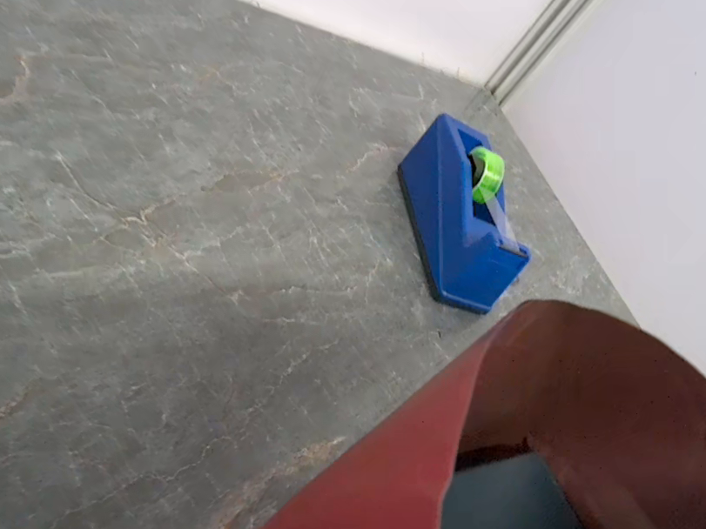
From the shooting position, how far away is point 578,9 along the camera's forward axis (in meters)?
0.834

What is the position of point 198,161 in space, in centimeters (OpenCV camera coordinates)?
(-10.3, -6.2, 41.8)

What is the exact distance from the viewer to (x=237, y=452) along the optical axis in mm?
296

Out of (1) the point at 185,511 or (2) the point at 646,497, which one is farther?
(1) the point at 185,511

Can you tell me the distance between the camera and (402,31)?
75.1 cm

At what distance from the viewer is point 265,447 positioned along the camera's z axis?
0.307 meters

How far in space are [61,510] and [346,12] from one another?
57.8 centimetres

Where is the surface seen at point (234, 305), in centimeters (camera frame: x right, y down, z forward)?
(-7.0, 2.5, 35.6)

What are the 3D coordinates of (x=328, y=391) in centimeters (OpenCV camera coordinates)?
(-1.4, 7.5, 35.5)

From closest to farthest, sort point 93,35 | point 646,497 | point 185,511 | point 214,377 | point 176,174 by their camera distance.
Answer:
1. point 646,497
2. point 185,511
3. point 214,377
4. point 176,174
5. point 93,35

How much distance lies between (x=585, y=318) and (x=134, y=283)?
0.242 m

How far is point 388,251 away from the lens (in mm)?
482

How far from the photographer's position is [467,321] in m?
0.489

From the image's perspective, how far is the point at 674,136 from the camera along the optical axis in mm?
735

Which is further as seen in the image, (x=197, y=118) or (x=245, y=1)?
(x=245, y=1)

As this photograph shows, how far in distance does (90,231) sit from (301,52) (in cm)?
33.3

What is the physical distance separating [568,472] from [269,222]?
269 mm

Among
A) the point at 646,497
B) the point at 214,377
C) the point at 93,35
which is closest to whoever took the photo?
the point at 646,497

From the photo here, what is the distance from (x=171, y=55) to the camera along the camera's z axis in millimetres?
472

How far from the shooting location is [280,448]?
0.312m

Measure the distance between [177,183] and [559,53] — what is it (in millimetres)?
651

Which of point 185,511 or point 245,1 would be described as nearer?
point 185,511

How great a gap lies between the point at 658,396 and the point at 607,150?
66.2 cm
